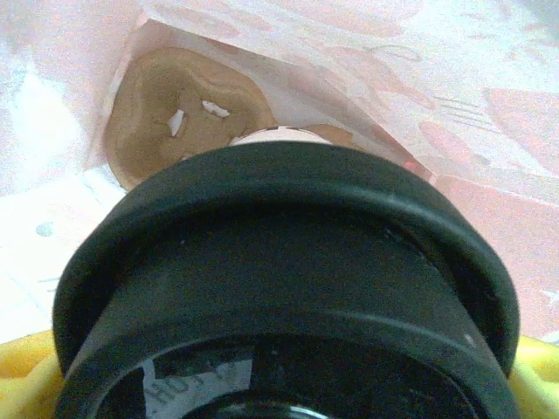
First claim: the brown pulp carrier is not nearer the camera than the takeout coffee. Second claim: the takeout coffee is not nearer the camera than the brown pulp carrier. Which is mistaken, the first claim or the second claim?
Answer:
The second claim
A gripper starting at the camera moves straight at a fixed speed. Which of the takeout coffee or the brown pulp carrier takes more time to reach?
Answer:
The brown pulp carrier
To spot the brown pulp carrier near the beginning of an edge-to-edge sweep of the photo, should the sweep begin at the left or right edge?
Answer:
Left
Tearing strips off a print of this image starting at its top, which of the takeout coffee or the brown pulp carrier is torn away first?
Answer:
The brown pulp carrier
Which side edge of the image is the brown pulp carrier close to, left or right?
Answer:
Left
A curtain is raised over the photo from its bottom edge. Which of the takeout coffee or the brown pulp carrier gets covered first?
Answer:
The takeout coffee
